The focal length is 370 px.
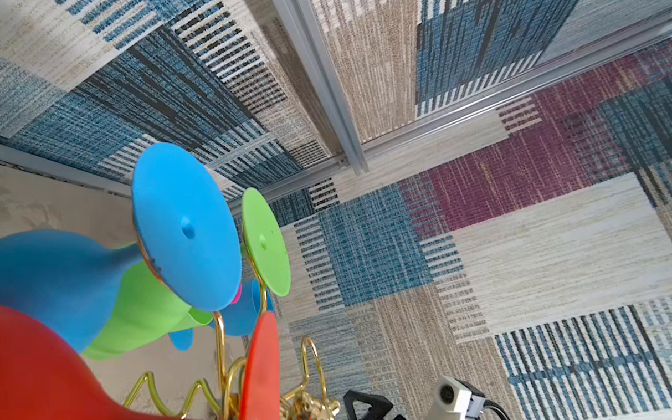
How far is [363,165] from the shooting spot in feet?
2.692

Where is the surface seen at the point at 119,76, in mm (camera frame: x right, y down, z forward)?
(-256, -150, 402)

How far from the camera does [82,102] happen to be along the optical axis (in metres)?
0.407

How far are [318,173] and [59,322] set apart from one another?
2.518 ft

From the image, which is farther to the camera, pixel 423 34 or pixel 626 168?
pixel 626 168

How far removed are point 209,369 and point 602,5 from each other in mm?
840

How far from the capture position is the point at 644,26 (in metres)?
0.831

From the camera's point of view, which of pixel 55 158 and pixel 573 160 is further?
pixel 573 160

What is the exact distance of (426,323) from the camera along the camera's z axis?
836 mm

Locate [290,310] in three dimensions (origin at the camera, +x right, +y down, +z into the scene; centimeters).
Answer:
(-11.6, 22.9, 89.4)

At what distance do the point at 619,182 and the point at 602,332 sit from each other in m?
0.252

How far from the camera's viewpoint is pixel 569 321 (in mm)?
794

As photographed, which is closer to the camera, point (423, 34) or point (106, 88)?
point (106, 88)

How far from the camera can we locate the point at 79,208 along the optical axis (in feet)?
1.520

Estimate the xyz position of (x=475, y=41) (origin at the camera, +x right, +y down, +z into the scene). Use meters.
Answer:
(0.196, -0.234, 0.645)

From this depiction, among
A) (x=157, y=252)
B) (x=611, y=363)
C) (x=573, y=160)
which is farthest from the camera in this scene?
(x=573, y=160)

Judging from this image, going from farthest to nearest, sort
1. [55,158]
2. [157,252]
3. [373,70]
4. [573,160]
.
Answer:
[573,160] → [373,70] → [55,158] → [157,252]

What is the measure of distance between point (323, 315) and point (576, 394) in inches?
18.32

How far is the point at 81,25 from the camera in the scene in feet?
1.065

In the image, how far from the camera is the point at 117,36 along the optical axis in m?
0.355

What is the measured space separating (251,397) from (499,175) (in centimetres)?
84.0

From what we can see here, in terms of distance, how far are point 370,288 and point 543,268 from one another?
316mm

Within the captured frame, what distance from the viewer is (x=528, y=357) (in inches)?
31.32
